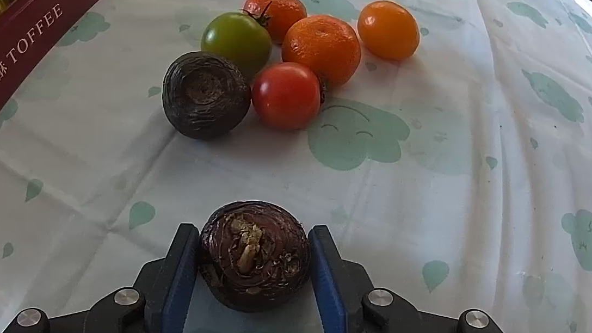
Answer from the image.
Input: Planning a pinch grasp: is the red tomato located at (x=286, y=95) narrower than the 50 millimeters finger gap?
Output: yes
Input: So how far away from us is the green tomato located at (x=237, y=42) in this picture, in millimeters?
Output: 158 millimeters
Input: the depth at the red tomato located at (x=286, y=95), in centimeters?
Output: 14.5 centimeters
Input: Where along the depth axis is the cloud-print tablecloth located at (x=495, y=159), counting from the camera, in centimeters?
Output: 14.8 centimeters
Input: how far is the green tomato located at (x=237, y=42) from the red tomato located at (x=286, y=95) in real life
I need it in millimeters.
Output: 38 millimeters
